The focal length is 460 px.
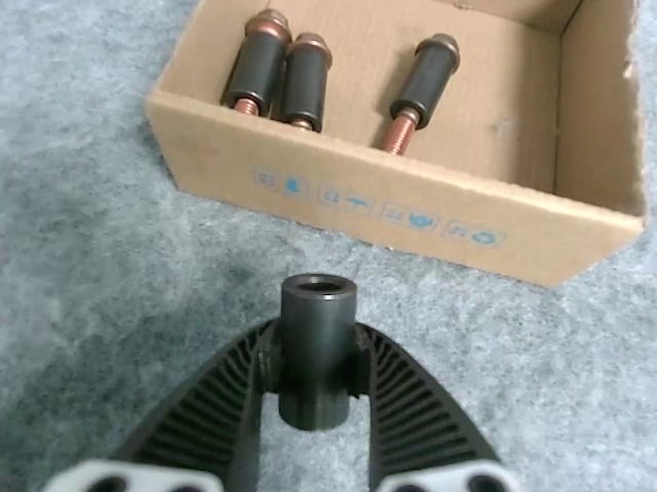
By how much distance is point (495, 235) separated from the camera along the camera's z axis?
15.2cm

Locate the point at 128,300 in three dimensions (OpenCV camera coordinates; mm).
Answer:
(-73, 19, 159)

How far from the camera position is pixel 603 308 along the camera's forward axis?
0.18m

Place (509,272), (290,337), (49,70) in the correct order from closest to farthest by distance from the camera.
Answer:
(290,337) → (509,272) → (49,70)

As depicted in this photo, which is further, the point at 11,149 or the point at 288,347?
the point at 11,149

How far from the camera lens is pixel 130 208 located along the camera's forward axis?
0.569 ft

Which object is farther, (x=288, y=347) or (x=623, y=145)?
(x=623, y=145)

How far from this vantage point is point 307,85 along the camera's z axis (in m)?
0.19

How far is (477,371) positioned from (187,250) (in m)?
0.11

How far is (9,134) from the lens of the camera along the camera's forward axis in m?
0.18

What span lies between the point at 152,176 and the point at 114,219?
2.2 centimetres

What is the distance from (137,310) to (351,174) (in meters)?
0.09

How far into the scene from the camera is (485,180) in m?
0.13

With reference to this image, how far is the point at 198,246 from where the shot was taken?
0.17 metres

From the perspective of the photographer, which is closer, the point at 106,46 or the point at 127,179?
the point at 127,179

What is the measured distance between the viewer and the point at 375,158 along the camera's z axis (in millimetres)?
134

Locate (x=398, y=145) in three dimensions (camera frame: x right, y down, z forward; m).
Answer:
(0.023, -0.041, 0.187)

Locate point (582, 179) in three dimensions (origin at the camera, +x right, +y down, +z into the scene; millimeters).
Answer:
(92, -25, 177)

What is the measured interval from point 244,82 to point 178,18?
0.209 feet

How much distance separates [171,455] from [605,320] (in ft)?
0.52

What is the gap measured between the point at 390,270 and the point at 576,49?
0.14m

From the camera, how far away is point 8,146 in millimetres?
180

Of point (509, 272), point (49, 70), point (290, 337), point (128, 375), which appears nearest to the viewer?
point (290, 337)
